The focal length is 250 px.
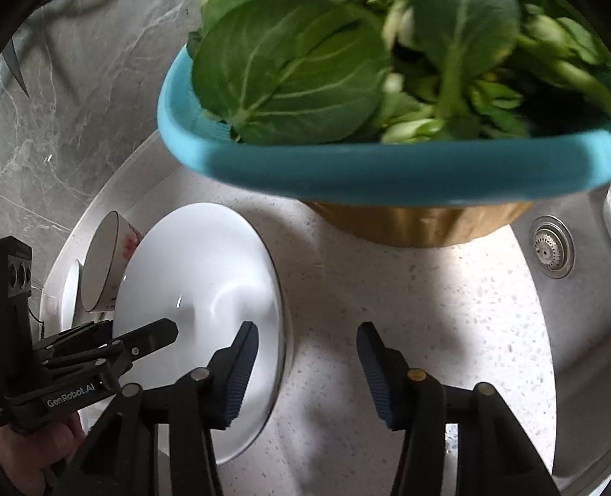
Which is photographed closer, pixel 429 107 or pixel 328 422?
pixel 429 107

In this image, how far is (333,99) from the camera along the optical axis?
0.184 feet

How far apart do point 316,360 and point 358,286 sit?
0.054 m

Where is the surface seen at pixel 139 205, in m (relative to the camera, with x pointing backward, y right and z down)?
(-0.303, -0.244, -0.065)

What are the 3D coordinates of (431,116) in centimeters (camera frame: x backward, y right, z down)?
(-6.8, 4.2, -4.5)

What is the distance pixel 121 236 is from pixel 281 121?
0.215 meters

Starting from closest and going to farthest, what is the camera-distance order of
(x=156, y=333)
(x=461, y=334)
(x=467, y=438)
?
(x=467, y=438) → (x=461, y=334) → (x=156, y=333)

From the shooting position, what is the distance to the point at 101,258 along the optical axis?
0.655 ft

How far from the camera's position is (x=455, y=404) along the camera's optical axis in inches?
2.28

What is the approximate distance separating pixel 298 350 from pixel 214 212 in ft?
0.335

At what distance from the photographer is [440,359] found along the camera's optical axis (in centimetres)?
11.8

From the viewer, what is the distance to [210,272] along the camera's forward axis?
0.177m

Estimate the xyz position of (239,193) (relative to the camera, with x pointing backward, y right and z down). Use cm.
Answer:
(-21.9, -6.1, -5.0)

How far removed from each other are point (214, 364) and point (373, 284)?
105 millimetres

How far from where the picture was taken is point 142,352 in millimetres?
128

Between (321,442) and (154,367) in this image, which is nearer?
(321,442)

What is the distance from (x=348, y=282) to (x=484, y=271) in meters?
0.088

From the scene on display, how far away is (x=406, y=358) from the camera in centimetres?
12.6

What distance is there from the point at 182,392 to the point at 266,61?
3.80 inches

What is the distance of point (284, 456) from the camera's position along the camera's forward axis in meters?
0.128

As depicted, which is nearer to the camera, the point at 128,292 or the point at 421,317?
the point at 421,317

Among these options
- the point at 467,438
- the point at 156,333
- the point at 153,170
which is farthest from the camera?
the point at 153,170

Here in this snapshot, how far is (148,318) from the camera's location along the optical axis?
165 millimetres
